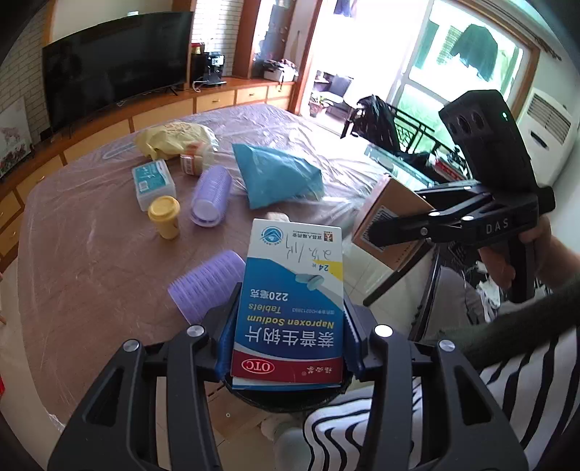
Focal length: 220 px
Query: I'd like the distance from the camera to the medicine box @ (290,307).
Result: roughly 9.2 cm
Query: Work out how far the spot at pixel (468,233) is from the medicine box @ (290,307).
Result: roughly 11.6 cm
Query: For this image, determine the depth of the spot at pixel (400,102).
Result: roughly 185.8 cm
